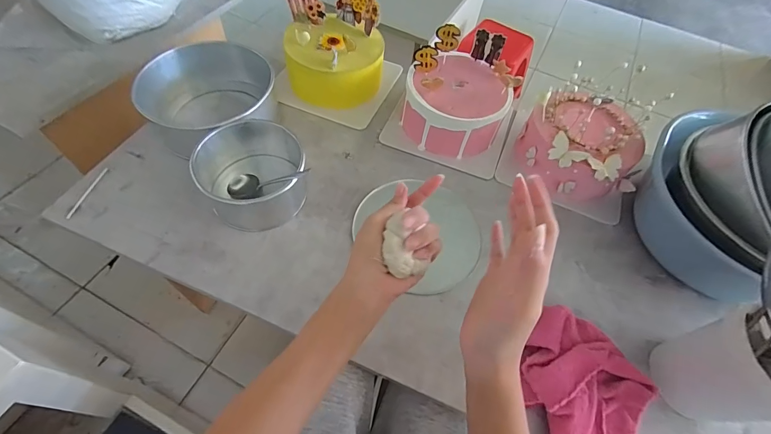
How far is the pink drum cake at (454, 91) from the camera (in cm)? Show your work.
Opposite edges: (453, 24), (453, 157)
Physical size parallel to the image plane ~ 22.8 cm
Size in pixels = 157 - 24 = 133 px
Focal length ~ 360 px
Distance from the camera = focal length * physical size / size in pixels = 360 * 22.8 / 133 = 61.7 cm
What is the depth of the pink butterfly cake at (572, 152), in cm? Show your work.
Opposite edges: (514, 147), (645, 147)
Physical size parallel to the image plane ~ 20.7 cm
Size in pixels = 645 - 514 = 131 px
Distance from the camera = focal length * physical size / size in pixels = 360 * 20.7 / 131 = 56.9 cm
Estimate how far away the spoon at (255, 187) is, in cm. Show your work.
Opposite edges: (231, 181), (303, 175)
Physical size parallel to the image plane ~ 10.6 cm
Size in pixels = sqrt((303 - 231)**2 + (181 - 175)**2) = 72 px
Distance from the camera = focal length * physical size / size in pixels = 360 * 10.6 / 72 = 53.0 cm
